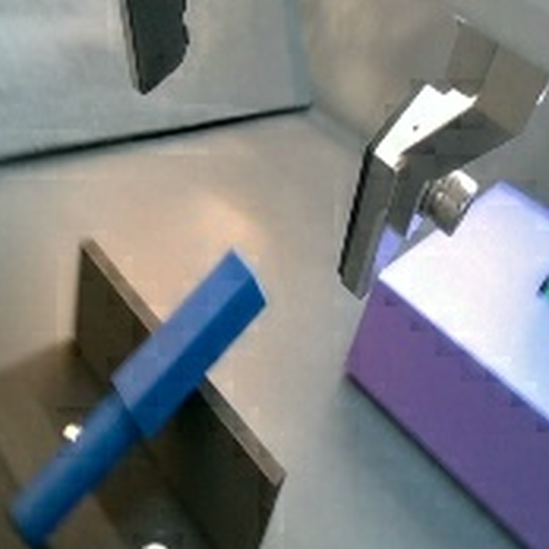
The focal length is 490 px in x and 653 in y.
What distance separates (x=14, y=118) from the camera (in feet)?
1.087

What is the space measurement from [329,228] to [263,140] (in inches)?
4.94

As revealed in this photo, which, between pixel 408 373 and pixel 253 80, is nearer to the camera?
pixel 408 373

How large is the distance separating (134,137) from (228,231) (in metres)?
0.120

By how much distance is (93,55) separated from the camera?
38.8cm

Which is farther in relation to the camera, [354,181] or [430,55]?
[430,55]

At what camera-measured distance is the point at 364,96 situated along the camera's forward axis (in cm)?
57.6

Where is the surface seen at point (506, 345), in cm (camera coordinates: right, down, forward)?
(11.6, 2.7, 26.1)

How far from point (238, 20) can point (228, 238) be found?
0.852ft

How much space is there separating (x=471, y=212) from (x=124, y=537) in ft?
0.977

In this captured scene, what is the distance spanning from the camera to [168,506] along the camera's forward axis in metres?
0.195

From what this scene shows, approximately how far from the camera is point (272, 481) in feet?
0.544

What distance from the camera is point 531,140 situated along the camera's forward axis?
1.613ft

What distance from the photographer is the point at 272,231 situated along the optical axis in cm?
38.2

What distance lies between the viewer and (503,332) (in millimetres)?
270

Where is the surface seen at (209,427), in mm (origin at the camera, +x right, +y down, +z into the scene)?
(-24, 42, 180)

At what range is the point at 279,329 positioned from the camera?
0.305 m

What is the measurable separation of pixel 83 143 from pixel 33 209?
8.1 centimetres

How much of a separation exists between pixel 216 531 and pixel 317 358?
0.124 metres

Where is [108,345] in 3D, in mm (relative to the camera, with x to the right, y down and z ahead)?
(-74, 24, 214)

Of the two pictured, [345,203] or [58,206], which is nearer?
[58,206]

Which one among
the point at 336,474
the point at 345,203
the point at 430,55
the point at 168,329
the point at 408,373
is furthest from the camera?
the point at 430,55

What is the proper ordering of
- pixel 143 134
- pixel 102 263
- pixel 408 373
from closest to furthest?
pixel 102 263 < pixel 408 373 < pixel 143 134
